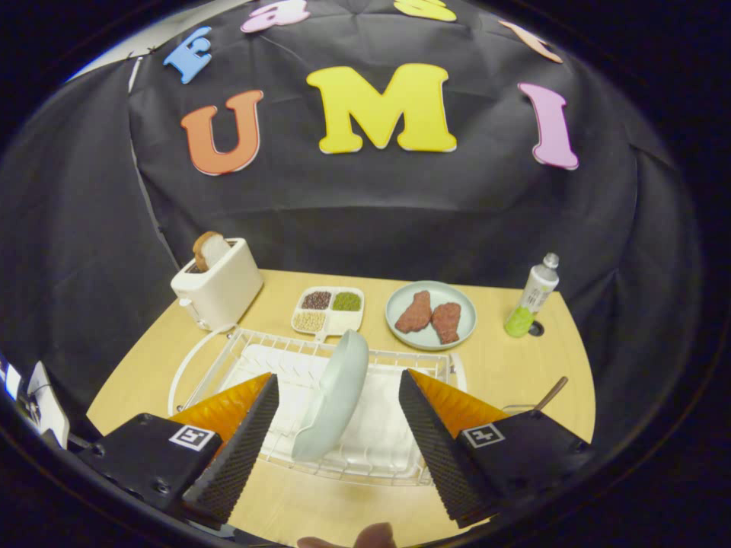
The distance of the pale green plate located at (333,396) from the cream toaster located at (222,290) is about 38.7 cm.
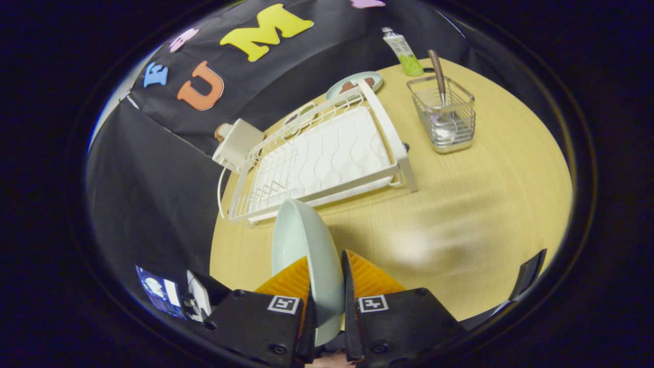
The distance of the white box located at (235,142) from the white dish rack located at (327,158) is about 37.3 cm.
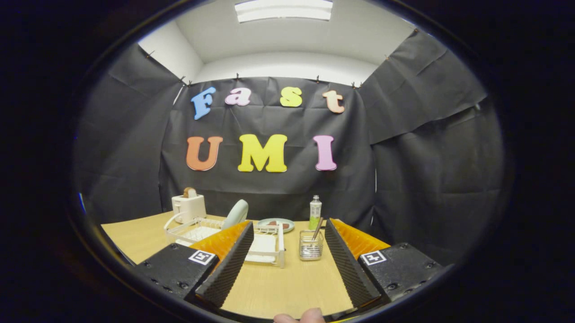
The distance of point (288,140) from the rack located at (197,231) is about 90.7 cm.
